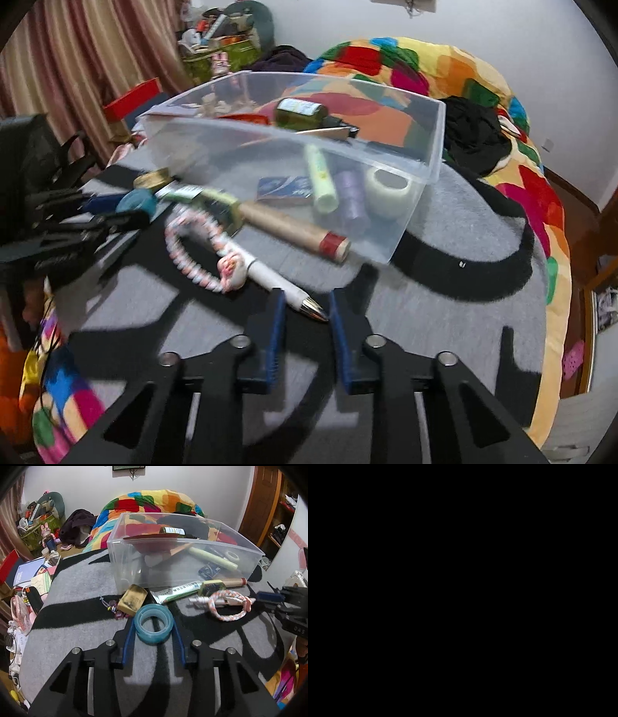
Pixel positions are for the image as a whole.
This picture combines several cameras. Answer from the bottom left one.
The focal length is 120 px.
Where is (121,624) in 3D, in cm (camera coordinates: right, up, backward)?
(-3.7, -3.8, -12.5)

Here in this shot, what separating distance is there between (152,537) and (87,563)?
5.76 inches

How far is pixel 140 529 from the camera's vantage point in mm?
237

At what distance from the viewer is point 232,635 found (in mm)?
116

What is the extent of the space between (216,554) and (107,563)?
169 mm

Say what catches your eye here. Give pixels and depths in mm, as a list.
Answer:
- green bottle (173, 530): 217 mm
- bin (119, 566): 122 mm
- colourful quilt (150, 504): 654 mm
- blue tape roll (154, 627): 126 mm
- tan block (133, 599): 131 mm
- toothpaste tube (177, 591): 148 mm

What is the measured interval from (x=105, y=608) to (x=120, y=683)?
0.293 ft

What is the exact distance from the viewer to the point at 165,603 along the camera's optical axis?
5.86 inches

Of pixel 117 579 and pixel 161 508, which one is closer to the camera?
pixel 117 579

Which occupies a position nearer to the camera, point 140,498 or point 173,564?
point 173,564

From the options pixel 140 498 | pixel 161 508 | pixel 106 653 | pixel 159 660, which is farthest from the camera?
pixel 161 508

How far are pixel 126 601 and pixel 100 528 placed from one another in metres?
0.630

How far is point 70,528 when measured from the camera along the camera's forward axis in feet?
1.954

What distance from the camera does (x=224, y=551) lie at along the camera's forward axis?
0.129 m

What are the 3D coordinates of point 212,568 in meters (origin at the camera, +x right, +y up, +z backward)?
(0.082, 0.031, -0.151)

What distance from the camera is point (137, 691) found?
0.254ft

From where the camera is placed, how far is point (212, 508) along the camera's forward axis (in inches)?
57.95

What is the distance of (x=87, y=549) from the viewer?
40.4 cm
